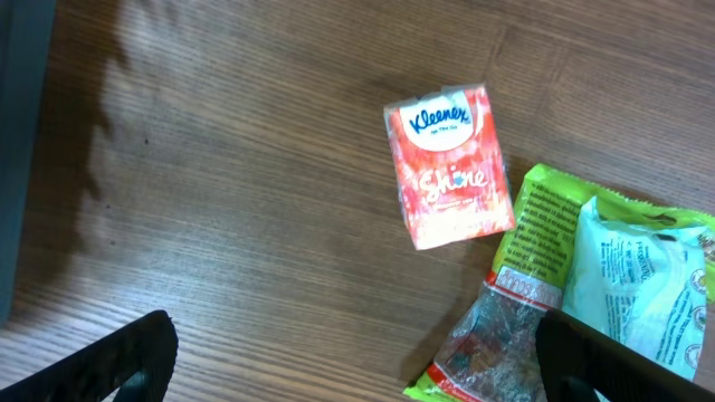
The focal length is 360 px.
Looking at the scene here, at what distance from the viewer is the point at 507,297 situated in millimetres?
206

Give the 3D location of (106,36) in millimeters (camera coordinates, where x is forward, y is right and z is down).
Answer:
(190, -133, -88)

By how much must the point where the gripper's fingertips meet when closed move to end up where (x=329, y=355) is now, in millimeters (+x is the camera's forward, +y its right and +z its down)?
(141, -19, 67)

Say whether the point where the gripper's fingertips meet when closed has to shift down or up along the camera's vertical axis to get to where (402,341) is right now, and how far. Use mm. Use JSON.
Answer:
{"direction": "down", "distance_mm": 57}

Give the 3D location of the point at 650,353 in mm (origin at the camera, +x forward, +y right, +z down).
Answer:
(184, 150, 78)

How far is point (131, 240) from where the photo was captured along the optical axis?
8.47 inches

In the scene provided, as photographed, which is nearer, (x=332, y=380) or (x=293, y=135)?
(x=293, y=135)

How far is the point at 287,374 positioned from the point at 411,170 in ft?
0.53

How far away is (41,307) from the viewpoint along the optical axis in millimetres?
224

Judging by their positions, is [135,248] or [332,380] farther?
[332,380]

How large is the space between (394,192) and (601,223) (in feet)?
0.36

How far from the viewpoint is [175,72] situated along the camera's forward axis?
19.5 cm

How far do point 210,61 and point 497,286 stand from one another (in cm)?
20.2

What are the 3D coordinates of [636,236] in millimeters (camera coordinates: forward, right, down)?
(183, 141, 17)

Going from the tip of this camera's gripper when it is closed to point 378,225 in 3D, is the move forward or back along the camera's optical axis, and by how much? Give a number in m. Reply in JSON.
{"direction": "forward", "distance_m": 0.122}

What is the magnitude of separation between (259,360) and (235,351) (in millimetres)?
17

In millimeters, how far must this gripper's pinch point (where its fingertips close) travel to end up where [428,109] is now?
113

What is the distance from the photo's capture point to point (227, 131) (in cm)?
20.2

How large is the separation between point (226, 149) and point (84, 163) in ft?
0.27

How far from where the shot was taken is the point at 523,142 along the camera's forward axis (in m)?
0.21

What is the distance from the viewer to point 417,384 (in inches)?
9.27

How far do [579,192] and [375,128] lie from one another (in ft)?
0.39

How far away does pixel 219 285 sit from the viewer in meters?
0.22

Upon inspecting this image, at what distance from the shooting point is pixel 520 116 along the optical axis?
0.673 ft

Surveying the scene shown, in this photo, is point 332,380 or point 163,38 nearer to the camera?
point 163,38
